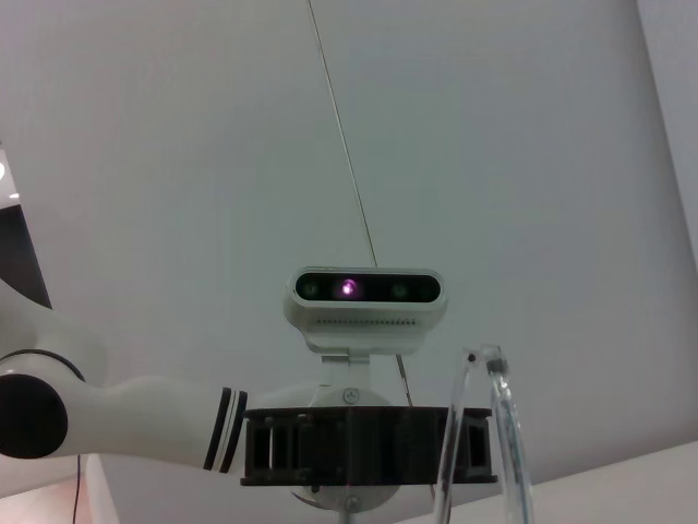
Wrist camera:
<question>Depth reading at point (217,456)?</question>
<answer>approx. 17.4 in</answer>
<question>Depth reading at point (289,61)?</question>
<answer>approx. 30.2 in</answer>
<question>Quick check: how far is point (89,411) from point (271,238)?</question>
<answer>approx. 15.4 in</answer>
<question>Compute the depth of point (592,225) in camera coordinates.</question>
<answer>approx. 31.0 in</answer>
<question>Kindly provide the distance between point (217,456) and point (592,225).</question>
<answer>approx. 21.2 in</answer>
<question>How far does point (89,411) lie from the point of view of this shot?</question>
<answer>approx. 16.6 in</answer>
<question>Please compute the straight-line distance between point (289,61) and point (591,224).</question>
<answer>approx. 15.9 in</answer>
